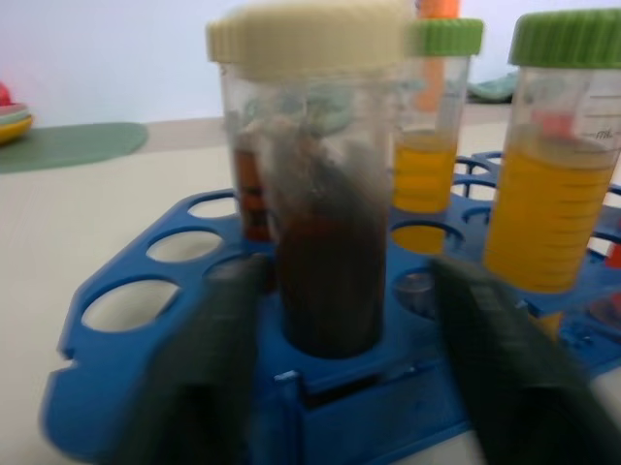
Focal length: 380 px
Compute the depth of the point at (x=381, y=41) in camera coordinates. Give it in inches. Reply in plain English. Answer: About 2.8 in from the camera.
Do you see a green-capped yellow tube anywhere? Yes or no? Answer: yes
